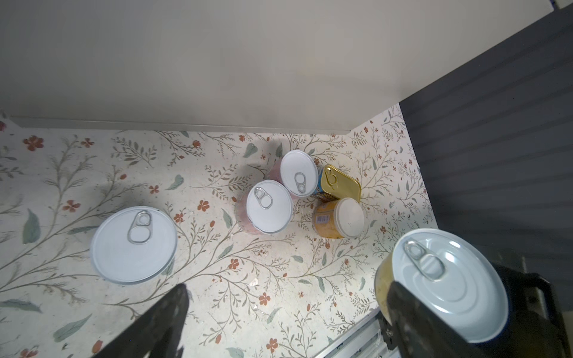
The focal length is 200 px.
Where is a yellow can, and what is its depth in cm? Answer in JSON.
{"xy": [339, 217], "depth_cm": 33.9}
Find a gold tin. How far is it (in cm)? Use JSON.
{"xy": [337, 187], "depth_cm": 38.7}
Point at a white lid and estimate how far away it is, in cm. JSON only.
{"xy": [466, 296], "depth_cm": 15.0}
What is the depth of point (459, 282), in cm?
15.7
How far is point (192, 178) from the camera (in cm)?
30.8
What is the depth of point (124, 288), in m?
0.244
